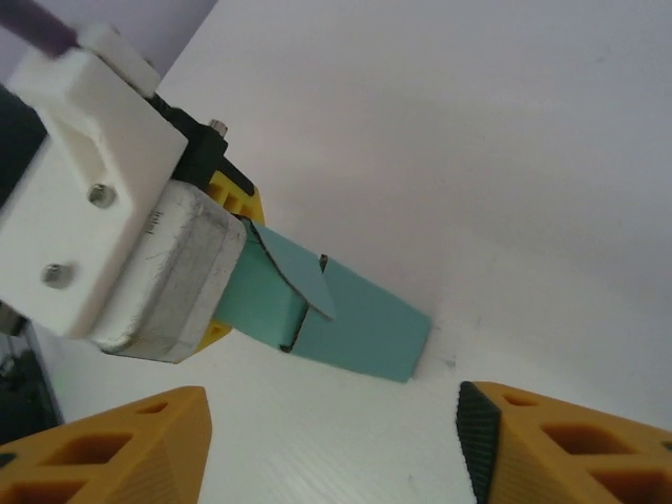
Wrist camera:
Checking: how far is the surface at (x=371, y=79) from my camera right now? About 357 mm
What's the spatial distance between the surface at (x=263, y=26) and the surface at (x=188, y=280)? About 497 mm
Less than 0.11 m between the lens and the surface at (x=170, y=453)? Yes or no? Yes
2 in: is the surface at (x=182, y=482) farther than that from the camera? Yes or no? Yes
